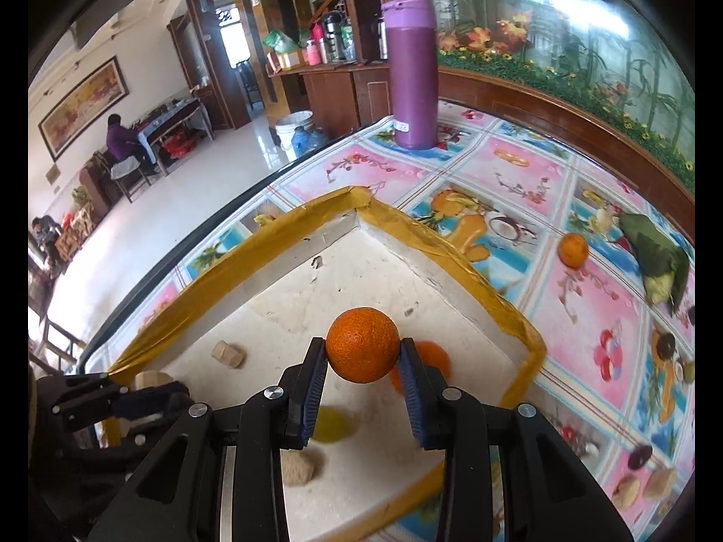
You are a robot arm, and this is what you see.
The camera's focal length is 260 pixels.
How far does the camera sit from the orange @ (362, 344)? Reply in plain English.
The depth is 4.2 inches.

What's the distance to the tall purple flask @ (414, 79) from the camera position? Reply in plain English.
I'd estimate 9.3 inches.

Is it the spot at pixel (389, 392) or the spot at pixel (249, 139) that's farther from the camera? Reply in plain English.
I'd go with the spot at pixel (249, 139).

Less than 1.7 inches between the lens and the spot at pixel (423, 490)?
no

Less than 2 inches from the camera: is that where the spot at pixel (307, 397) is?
no

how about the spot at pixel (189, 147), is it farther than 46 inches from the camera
yes

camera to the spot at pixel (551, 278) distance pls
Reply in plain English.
7.0 inches or so.

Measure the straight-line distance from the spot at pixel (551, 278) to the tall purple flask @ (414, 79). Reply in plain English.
10.6 inches or so.

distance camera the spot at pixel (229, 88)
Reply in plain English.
It's roughly 96.1 inches from the lens.

